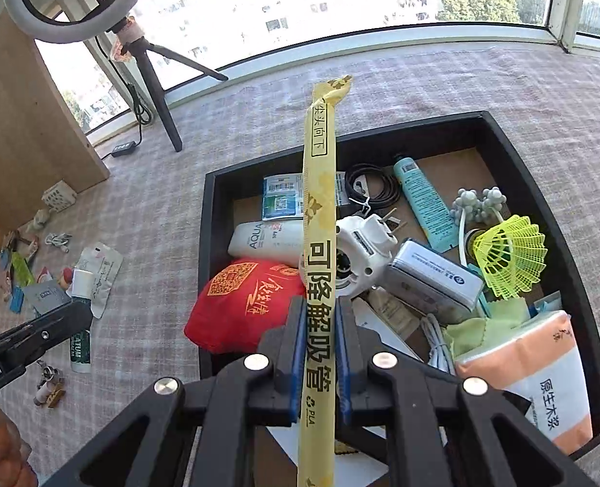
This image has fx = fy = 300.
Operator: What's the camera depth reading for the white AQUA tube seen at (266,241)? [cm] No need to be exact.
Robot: From the viewpoint of this photo, the white AQUA tube seen at (266,241) is 27 cm away.
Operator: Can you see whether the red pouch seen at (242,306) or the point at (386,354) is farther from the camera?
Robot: Of the two, the red pouch seen at (242,306) and the point at (386,354), the farther is the red pouch seen at (242,306).
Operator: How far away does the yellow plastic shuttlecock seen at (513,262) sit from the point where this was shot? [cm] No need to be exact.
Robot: The yellow plastic shuttlecock seen at (513,262) has a depth from the camera of 18 cm.
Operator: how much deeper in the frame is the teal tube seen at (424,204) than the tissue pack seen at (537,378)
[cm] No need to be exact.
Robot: The distance from the camera to the teal tube seen at (424,204) exceeds that to the tissue pack seen at (537,378) by 14 cm.
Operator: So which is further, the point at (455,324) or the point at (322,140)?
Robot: Between the point at (455,324) and the point at (322,140), the more distant from the lens is the point at (455,324).
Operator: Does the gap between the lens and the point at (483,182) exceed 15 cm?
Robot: yes
